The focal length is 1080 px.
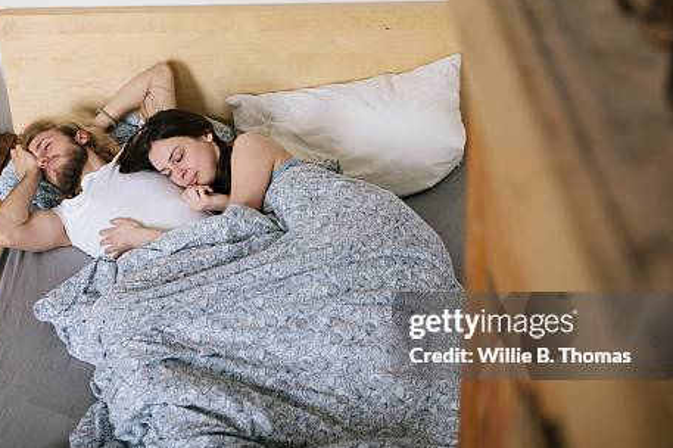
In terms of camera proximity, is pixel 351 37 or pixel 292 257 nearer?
pixel 292 257

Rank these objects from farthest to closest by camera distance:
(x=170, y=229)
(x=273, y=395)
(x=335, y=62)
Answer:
(x=335, y=62)
(x=170, y=229)
(x=273, y=395)

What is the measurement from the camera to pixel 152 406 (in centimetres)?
183

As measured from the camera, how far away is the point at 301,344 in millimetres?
1955

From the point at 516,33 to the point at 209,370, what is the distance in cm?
152

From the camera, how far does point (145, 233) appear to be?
236cm

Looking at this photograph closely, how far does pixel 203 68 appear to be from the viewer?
281 cm

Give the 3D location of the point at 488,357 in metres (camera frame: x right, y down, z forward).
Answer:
(0.09, 0.08, 0.66)

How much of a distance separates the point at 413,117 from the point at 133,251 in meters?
0.84

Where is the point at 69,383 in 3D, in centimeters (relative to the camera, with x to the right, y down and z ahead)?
(-52, 31, 207)

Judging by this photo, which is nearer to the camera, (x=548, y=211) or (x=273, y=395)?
(x=548, y=211)

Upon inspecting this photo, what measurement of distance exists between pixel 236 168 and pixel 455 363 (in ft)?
2.29

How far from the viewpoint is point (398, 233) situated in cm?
211

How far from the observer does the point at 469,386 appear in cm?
76

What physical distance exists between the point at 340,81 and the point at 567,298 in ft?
8.02

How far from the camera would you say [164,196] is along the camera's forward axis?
7.98 ft

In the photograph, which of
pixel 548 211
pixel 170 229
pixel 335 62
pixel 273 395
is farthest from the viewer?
pixel 335 62

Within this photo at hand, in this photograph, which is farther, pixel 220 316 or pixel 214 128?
pixel 214 128

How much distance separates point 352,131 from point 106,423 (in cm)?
108

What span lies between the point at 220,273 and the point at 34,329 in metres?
0.45

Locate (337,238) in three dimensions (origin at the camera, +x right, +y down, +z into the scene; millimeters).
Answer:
(3, 27, 2092)

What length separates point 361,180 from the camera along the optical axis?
95.9 inches

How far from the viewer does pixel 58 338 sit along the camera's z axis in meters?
2.21
